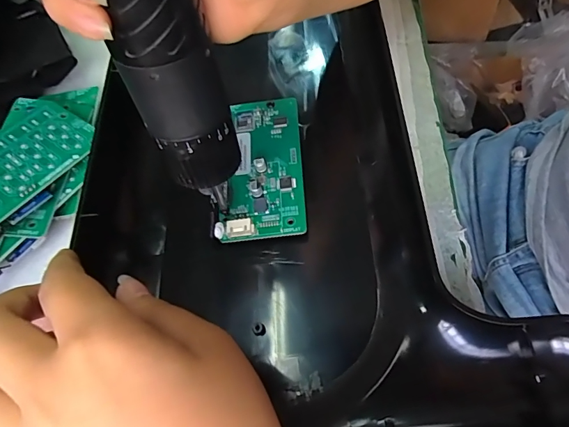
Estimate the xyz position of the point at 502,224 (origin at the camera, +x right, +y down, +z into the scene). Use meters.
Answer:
(0.214, 0.011, 0.388)

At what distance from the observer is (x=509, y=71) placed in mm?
1039

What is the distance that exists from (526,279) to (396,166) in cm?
23.0

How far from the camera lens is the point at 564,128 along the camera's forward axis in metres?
0.388

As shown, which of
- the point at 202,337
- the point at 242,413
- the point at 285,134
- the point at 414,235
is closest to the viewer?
the point at 242,413

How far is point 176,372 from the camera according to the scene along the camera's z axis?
12.2cm

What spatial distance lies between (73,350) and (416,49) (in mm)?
273

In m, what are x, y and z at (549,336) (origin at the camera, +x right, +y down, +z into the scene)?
(0.111, 0.052, 0.165)

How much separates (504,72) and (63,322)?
1.188 meters

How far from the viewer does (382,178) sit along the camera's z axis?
0.227m

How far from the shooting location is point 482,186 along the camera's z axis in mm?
423

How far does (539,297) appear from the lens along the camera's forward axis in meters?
0.352

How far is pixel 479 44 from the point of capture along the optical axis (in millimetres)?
1114

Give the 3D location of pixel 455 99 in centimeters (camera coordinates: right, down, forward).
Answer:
(41.4, -27.7, 96.3)

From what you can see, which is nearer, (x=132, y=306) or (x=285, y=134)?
(x=132, y=306)

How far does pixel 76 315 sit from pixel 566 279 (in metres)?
0.367

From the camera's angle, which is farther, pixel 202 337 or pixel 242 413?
pixel 202 337

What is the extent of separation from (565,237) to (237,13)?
0.323 meters

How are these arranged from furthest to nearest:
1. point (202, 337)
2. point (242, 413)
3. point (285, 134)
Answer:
point (285, 134) → point (202, 337) → point (242, 413)

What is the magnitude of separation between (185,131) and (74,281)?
6.6 cm

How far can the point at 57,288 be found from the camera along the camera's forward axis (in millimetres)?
142

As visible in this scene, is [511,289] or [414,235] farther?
[511,289]

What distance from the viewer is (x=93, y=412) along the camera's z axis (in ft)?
0.380
